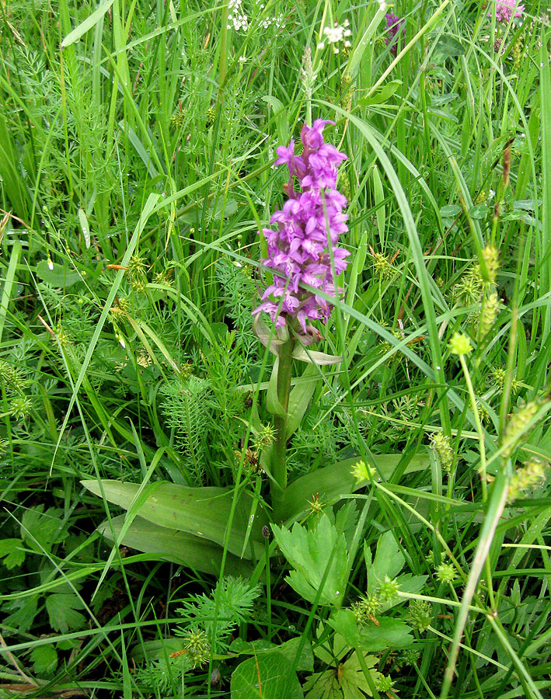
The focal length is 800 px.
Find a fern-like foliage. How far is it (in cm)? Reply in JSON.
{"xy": [189, 422], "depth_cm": 37.5}
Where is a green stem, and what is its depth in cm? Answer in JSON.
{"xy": [282, 422], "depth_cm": 36.7}
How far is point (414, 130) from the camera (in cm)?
49.7
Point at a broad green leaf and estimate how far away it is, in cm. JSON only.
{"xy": [192, 511], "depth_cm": 37.3}
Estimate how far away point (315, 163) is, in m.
0.319
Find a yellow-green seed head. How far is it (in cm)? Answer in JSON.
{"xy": [489, 314], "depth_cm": 27.8}
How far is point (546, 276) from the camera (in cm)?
39.0
